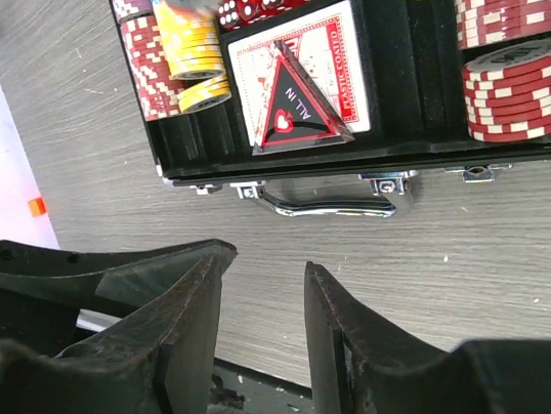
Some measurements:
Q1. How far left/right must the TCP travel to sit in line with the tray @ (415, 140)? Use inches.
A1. 2.8 inches to the right

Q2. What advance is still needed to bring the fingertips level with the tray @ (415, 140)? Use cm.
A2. 8.1 centimetres

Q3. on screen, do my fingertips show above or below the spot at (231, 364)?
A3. above

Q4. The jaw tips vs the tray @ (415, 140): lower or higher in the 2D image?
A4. lower

